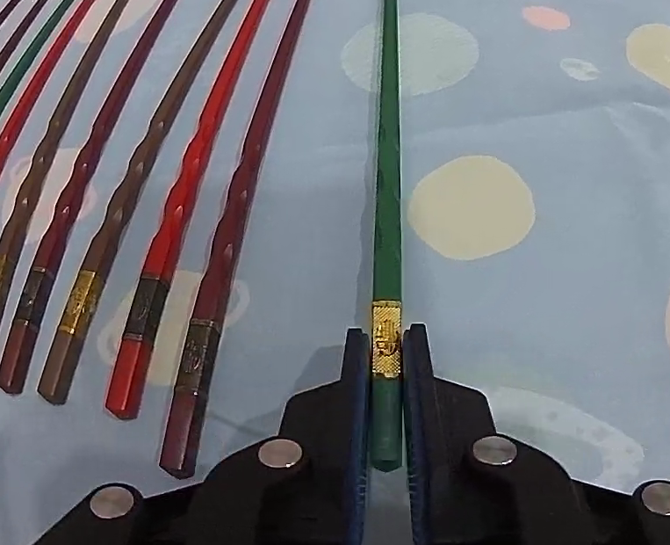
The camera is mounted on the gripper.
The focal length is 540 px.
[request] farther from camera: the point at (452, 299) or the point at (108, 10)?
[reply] the point at (108, 10)
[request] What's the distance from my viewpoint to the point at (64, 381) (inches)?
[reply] 5.4 inches
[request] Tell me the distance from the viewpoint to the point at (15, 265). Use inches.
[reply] 6.4 inches
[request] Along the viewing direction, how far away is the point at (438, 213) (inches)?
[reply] 5.8 inches
